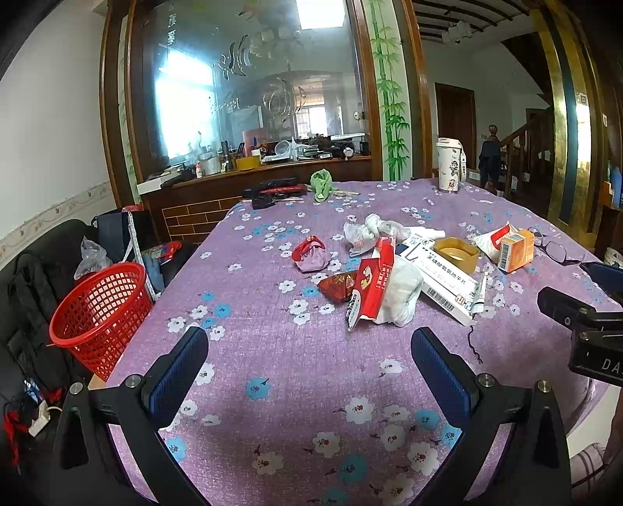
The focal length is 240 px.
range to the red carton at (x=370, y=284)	20.7 centimeters
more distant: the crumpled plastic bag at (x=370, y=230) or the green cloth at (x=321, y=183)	the green cloth
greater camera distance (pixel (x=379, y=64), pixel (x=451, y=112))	pixel (x=451, y=112)
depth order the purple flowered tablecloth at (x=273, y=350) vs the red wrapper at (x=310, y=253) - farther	the red wrapper
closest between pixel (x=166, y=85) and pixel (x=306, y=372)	pixel (x=306, y=372)
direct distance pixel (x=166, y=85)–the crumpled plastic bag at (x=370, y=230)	148.1 centimeters
